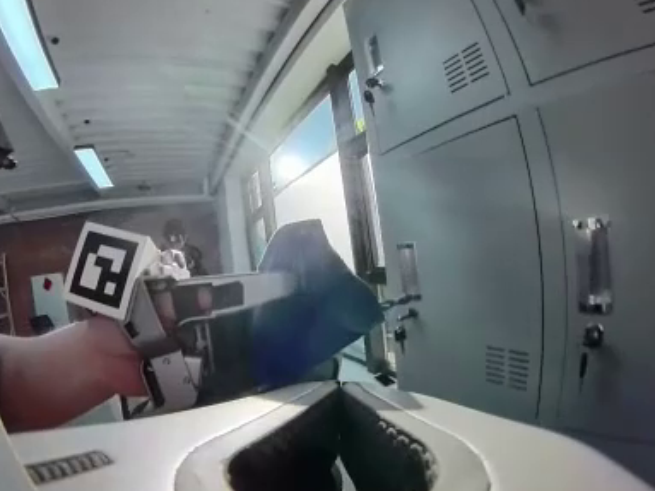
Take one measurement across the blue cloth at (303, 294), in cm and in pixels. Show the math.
Physical span ≈ 10.8 cm
Endpoints: (252, 333), (345, 264)
Apparent span = sqrt((345 - 252)^2 + (333 - 264)^2) = 116 px
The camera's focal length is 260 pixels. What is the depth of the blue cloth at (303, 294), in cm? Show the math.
Depth = focal length * physical span / apparent span = 260 * 10.8 / 116 = 24.2 cm
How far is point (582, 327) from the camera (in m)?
0.245
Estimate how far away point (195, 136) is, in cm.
257.5
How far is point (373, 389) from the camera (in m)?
0.101
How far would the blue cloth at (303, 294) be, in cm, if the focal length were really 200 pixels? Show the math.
Depth = focal length * physical span / apparent span = 200 * 10.8 / 116 = 18.6 cm
